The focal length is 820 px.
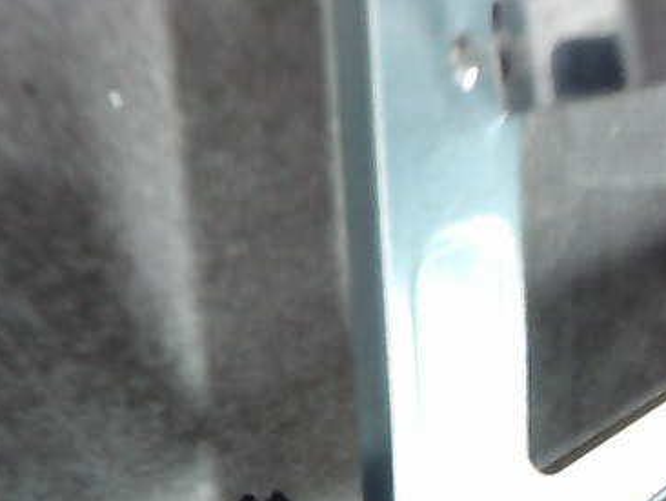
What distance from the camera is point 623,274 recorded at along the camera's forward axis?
0.22m

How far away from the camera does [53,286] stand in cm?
11.4

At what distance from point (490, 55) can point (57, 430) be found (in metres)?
0.08

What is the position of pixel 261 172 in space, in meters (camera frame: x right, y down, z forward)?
(-0.012, -0.013, 0.140)

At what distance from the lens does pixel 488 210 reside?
0.12 m

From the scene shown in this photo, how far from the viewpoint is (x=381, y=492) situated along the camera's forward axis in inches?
4.40

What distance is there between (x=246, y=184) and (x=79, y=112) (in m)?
0.03

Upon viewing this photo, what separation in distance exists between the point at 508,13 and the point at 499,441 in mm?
64

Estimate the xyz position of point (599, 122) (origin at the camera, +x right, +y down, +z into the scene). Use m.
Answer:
(0.064, -0.031, 0.211)

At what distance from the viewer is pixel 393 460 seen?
0.11 meters

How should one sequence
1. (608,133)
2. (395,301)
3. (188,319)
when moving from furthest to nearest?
(608,133) > (188,319) > (395,301)

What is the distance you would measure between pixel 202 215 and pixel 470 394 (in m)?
0.05

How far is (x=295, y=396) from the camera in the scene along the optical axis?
149 mm

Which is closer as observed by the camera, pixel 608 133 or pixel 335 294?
pixel 335 294

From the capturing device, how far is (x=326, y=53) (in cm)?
14.8

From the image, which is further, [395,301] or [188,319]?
[188,319]

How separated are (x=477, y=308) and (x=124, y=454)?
0.190ft

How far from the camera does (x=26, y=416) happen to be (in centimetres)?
11.2

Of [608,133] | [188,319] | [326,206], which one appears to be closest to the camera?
[188,319]

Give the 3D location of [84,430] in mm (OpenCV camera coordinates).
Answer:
(-37, 27, 119)

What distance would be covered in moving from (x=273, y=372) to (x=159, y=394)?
2.4 centimetres

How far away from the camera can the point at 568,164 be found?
0.659ft

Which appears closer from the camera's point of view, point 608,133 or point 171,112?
point 171,112
